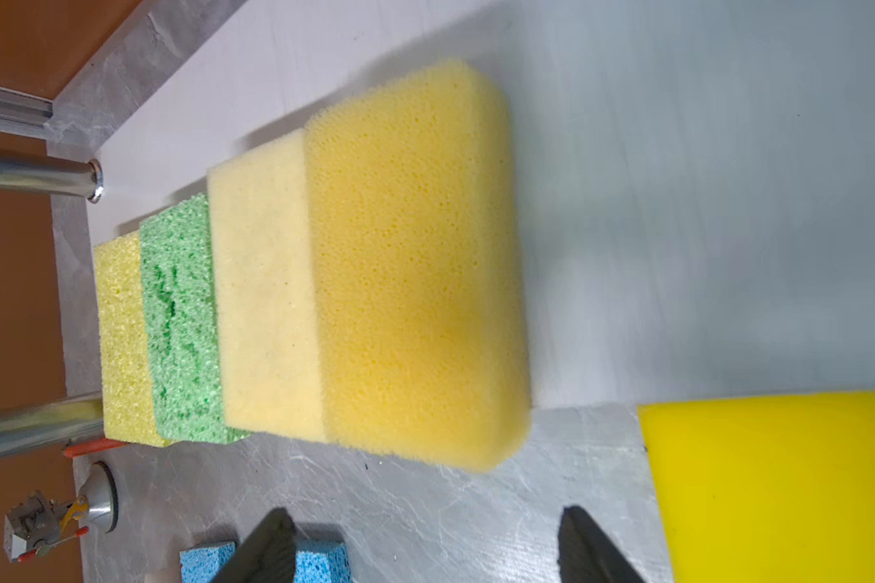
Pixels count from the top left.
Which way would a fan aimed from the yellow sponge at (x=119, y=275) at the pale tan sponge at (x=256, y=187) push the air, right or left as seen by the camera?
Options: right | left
right
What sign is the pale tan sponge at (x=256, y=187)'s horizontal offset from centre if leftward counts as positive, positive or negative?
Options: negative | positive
positive
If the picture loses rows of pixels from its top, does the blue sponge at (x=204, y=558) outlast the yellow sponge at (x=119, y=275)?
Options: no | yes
yes
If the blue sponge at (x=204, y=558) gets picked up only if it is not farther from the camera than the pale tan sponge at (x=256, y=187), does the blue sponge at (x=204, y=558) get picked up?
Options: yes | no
no
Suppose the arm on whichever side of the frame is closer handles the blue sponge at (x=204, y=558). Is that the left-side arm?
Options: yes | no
yes
